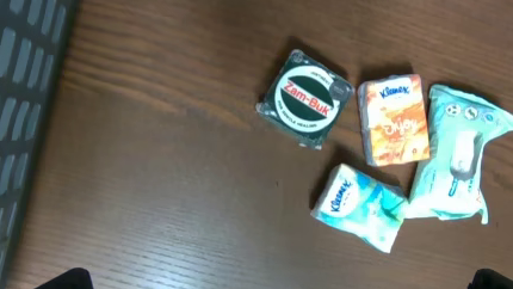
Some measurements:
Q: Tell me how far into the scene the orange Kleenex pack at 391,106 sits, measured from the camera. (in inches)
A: It's roughly 12.9 inches from the lens.
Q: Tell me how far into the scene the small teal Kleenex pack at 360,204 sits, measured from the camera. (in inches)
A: It's roughly 12.7 inches from the lens.
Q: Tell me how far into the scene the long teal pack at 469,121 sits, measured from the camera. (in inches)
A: It's roughly 13.2 inches from the lens.
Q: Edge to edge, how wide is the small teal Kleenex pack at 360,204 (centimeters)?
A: Looks like 4.8 centimeters.
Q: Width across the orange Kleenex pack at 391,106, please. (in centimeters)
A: My estimate is 5.4 centimeters.
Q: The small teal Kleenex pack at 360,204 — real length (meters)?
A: It's 0.073 meters long.
